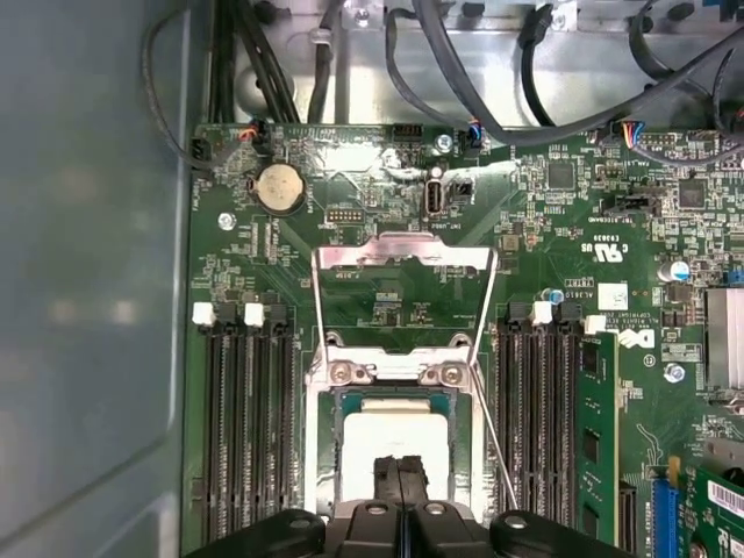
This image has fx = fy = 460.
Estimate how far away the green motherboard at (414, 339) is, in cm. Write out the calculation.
Physical size ~ 22.4 cm
Edge pixels: (187, 338), (706, 341)
Size in the image = sqrt((706 - 187)**2 + (341 - 338)**2) = 519 px
Depth = focal length * physical size / size in the image = 460 * 22.4 / 519 = 19.9 cm
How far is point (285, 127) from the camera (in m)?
0.204
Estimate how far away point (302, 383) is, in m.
0.197
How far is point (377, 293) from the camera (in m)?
0.200
